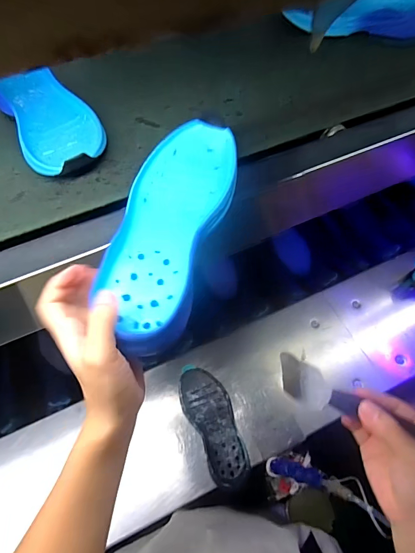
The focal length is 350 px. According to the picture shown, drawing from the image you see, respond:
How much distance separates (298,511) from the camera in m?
0.601

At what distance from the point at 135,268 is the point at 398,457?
269mm

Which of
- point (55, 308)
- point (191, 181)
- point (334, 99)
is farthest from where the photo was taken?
point (334, 99)

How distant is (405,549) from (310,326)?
0.461 meters

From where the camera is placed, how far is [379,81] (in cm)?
49.8

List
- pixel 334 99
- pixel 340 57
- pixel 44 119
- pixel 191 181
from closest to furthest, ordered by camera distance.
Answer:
pixel 191 181 → pixel 44 119 → pixel 334 99 → pixel 340 57

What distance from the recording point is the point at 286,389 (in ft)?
1.071

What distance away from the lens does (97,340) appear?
0.802 ft

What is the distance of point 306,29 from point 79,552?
2.339 feet

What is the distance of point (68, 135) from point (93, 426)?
0.329m

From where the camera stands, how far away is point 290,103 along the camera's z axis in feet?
1.541

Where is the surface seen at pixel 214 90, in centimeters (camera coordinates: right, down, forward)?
(1.0, -25.6, 48.4)

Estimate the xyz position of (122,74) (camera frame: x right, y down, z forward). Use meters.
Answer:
(-0.124, -0.295, 0.512)

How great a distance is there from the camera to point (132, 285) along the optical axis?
0.303 meters

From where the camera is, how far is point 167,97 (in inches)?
18.88

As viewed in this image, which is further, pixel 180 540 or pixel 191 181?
pixel 180 540

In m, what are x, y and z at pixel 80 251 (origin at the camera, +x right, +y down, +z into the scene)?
(-0.122, -0.025, 0.339)

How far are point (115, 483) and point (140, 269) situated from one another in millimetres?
180

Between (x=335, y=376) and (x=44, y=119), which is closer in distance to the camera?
(x=44, y=119)

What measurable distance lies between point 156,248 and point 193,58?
38.1 centimetres

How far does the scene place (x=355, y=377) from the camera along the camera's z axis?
2.239 feet

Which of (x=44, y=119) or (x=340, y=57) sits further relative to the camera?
(x=340, y=57)

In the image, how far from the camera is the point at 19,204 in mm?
381
